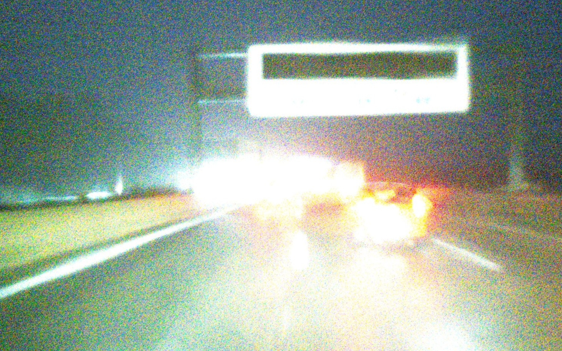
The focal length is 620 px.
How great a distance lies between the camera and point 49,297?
8.01 meters

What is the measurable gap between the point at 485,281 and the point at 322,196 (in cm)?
2704

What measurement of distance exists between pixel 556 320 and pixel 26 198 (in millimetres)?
10217

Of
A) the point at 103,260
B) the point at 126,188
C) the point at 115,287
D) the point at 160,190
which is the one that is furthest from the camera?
the point at 160,190

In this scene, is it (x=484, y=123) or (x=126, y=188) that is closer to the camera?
(x=126, y=188)

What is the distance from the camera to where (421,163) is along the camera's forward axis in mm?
36494

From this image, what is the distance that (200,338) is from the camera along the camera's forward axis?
6.07 metres

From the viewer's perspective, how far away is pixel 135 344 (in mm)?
5823

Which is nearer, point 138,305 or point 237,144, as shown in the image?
point 138,305

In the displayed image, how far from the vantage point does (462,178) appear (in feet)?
118

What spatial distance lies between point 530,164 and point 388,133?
818 cm

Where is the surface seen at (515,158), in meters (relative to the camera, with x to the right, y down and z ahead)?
(14.02, -0.96, 36.66)

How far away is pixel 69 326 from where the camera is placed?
656 cm

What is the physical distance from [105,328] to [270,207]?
28.3m

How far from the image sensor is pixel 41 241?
12.2m

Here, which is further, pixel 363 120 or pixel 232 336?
pixel 363 120

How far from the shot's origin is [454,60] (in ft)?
119

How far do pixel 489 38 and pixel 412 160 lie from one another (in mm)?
8034

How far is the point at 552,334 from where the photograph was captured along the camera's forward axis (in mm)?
6279

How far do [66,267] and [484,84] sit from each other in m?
30.3

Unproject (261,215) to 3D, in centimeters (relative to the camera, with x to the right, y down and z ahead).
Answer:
(-111, 227, 3648)

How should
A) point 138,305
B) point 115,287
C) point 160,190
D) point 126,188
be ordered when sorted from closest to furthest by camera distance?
point 138,305 < point 115,287 < point 126,188 < point 160,190

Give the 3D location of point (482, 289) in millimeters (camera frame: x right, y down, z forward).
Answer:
(2967, 1602, 8996)
